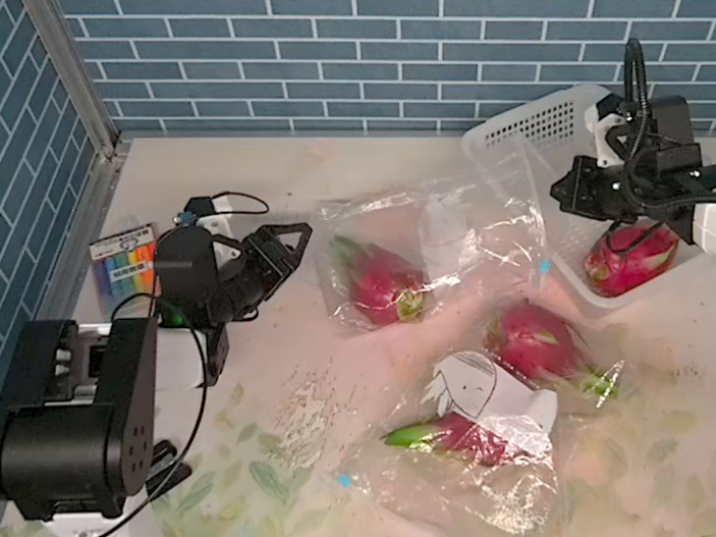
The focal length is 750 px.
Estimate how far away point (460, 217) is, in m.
1.030
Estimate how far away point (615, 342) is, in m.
1.004
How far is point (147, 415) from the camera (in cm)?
54.0
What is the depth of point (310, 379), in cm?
95.9
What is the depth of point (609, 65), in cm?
115.8
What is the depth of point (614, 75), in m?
1.183
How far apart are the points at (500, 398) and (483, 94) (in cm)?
53.4
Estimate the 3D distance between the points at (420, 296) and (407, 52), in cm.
39.7
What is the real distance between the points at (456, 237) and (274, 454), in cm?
35.7
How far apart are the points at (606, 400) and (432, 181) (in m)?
0.359
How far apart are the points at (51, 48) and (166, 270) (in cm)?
53.8
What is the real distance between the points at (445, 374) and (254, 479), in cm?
25.5
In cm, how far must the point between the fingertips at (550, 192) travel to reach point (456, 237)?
14.5
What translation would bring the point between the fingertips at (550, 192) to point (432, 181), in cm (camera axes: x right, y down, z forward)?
-15.1, -1.5, 6.1
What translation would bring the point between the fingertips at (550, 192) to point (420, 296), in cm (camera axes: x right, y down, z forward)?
-16.6, 13.2, -0.8
